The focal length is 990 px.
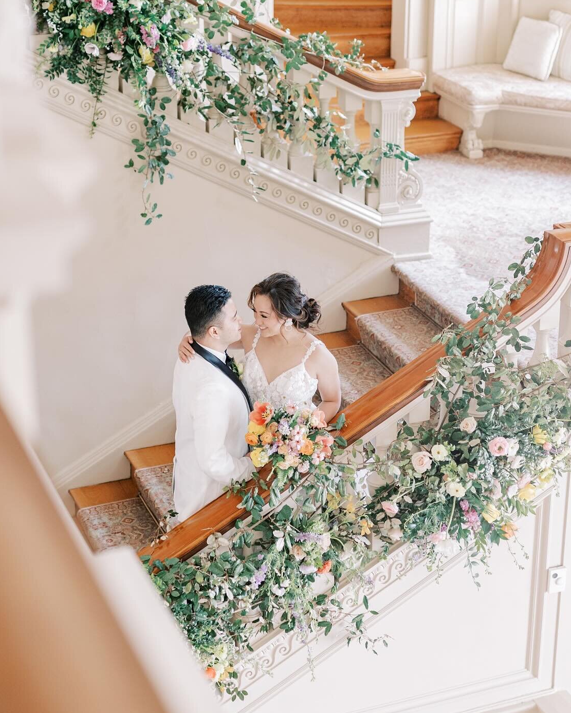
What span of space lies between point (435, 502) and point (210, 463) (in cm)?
84

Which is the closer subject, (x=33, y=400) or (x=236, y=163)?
(x=33, y=400)

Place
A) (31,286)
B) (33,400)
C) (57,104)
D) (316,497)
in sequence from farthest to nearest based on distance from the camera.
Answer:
1. (57,104)
2. (316,497)
3. (33,400)
4. (31,286)

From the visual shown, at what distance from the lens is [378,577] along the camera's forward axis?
3.92m

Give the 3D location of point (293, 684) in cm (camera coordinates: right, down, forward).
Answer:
(3, 133, 404)

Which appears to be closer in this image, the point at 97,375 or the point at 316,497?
the point at 316,497

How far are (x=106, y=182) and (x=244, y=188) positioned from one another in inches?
26.8

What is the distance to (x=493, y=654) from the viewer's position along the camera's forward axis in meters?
4.42

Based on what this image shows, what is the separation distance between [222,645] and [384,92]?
2731mm

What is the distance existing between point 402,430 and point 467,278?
177 cm

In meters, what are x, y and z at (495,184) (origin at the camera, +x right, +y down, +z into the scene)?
(1.41, -1.16, 6.63)

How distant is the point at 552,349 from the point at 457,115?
329cm

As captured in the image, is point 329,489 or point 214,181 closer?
point 329,489

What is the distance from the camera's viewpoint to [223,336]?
3.78 meters

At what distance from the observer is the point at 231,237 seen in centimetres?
495

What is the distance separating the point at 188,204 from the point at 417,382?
1813 millimetres

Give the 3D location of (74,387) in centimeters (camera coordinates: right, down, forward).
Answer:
(-106, 16, 497)

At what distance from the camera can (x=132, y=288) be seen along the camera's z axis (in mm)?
4876

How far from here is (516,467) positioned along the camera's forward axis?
3.67 meters

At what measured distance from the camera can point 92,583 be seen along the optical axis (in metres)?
0.38

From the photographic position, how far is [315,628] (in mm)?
3820

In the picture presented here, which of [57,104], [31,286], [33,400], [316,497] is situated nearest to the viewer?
[31,286]

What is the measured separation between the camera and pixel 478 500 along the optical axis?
3.67 m
